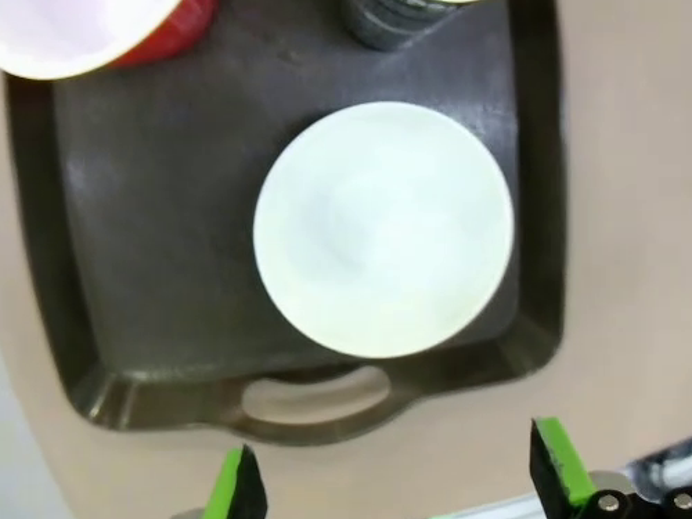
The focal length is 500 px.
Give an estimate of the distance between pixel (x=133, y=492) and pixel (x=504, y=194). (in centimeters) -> 29.7
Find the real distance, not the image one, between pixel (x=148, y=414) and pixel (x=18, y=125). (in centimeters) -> 17.1
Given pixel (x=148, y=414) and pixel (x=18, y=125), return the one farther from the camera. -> pixel (x=148, y=414)
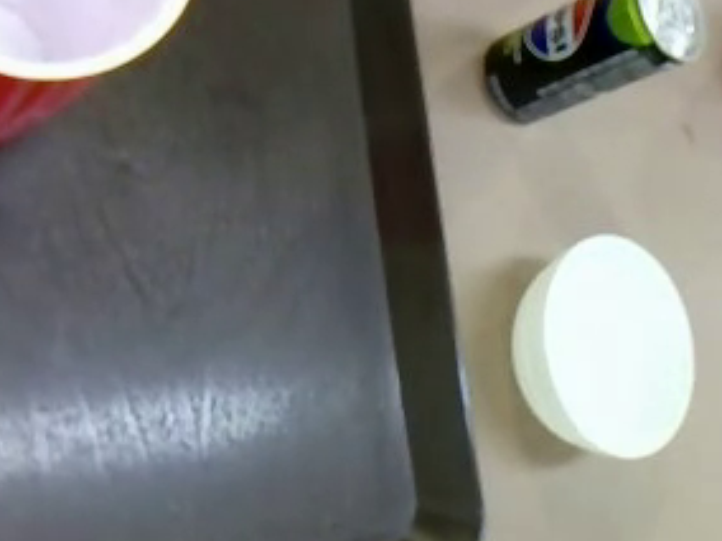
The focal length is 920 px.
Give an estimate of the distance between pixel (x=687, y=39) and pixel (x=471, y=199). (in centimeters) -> 13.5
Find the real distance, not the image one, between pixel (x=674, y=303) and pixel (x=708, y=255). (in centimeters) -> 13.0
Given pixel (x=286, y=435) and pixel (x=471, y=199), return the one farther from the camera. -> pixel (x=471, y=199)
